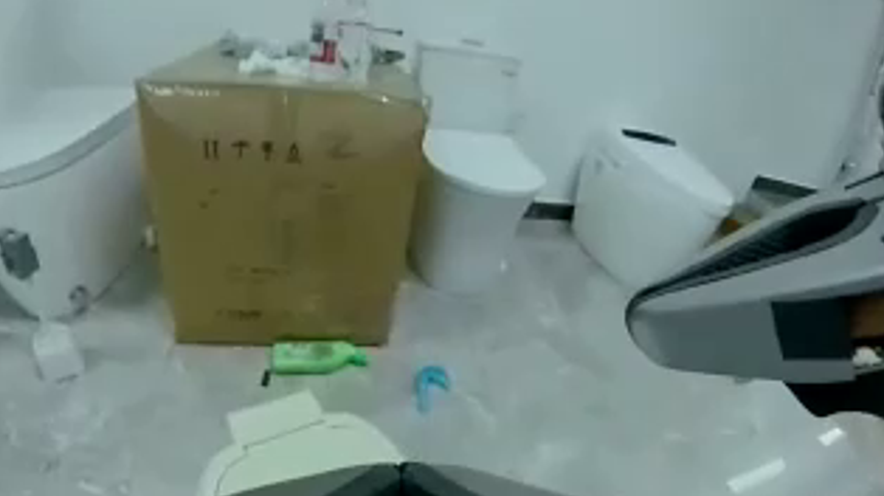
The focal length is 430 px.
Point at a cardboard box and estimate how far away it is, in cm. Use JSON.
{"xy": [282, 195], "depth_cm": 83.4}
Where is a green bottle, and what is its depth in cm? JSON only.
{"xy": [319, 359], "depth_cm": 103.7}
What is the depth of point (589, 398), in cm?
107.9
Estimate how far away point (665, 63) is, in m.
1.645
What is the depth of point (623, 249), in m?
1.582
